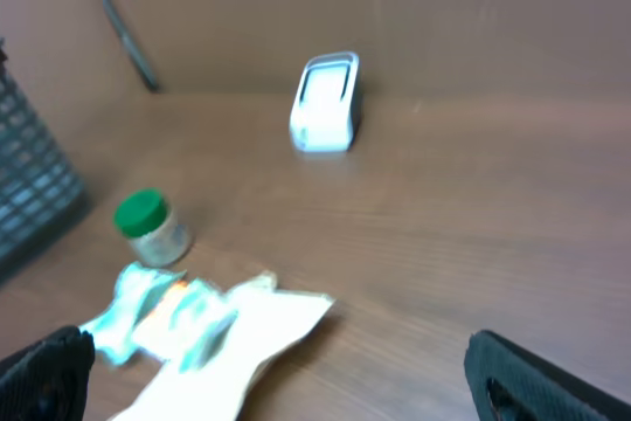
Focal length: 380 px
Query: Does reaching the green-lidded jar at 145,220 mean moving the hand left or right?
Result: left
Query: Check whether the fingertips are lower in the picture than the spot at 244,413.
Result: No
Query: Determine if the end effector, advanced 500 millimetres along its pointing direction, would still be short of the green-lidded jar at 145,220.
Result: No
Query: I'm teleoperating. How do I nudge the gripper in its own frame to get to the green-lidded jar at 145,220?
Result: 167 millimetres left / 125 millimetres down / 324 millimetres forward
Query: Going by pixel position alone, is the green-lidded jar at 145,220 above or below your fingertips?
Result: Above
